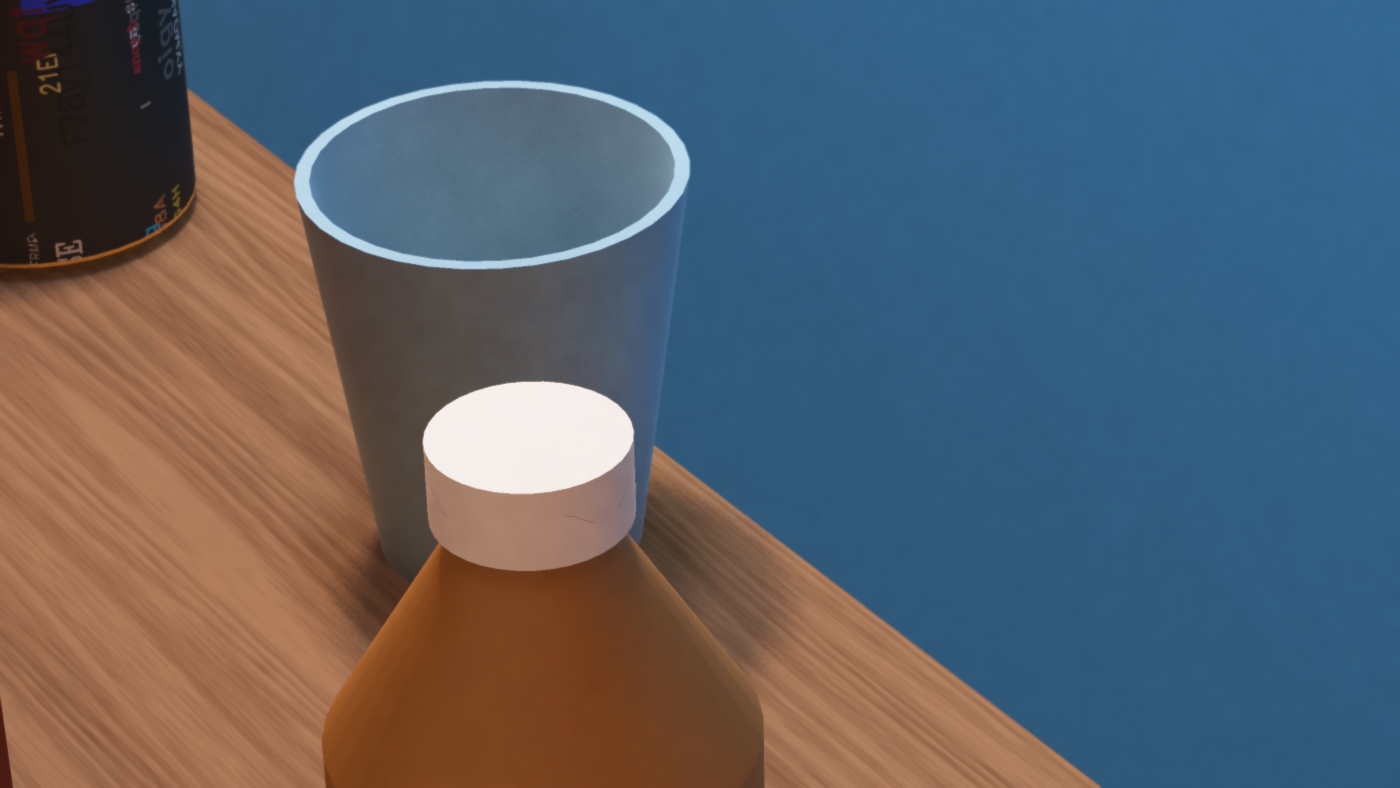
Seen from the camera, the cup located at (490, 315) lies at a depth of 0.776 m.
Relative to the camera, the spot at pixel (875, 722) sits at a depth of 0.787 m.
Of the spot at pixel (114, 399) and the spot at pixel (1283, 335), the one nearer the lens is the spot at pixel (114, 399).
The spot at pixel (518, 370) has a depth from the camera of 0.785 m.
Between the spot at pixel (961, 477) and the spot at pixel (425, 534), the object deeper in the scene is the spot at pixel (961, 477).
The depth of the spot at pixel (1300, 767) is 1.153 m.
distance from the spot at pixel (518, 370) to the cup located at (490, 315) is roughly 0.015 m
